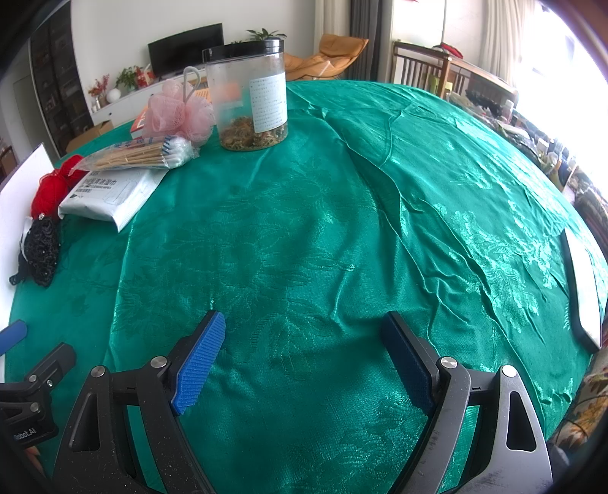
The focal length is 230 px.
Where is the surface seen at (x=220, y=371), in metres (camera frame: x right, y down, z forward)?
(-0.040, 0.059, 0.100)

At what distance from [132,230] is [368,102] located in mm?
414

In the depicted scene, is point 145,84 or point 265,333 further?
point 145,84

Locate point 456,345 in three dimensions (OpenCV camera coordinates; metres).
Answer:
(0.086, 0.052, 0.103)

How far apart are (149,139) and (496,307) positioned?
320 mm

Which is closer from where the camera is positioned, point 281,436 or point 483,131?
point 281,436

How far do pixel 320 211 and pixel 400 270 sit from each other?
70mm

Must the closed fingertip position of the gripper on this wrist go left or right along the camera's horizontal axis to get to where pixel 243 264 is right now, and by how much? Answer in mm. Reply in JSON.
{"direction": "left", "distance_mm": 37}

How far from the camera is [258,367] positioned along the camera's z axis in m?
0.10

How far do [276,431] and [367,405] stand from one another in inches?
1.71

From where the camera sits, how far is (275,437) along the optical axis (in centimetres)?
8.1

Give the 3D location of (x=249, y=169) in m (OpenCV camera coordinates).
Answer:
(-0.049, -0.076, 0.204)

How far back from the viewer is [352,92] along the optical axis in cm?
39.4

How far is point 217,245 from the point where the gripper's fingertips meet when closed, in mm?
72

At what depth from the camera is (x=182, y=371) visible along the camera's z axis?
2.58 inches

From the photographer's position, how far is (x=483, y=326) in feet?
0.35

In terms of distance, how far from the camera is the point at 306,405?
0.298 feet

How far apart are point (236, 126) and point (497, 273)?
26.6 centimetres

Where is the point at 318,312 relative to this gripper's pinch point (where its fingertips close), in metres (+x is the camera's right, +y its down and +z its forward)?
(0.008, -0.005, -0.009)

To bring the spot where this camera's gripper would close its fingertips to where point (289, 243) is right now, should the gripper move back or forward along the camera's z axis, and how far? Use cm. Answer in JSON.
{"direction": "forward", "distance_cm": 2.1}

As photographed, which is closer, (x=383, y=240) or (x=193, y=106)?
(x=383, y=240)

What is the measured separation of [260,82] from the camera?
173mm

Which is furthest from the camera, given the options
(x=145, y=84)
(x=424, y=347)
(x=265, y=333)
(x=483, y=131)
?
(x=145, y=84)

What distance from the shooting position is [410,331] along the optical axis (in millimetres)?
89

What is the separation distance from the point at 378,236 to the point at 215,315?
11.2 centimetres

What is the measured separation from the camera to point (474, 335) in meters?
0.11

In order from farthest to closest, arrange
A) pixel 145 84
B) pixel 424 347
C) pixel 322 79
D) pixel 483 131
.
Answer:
1. pixel 145 84
2. pixel 322 79
3. pixel 483 131
4. pixel 424 347
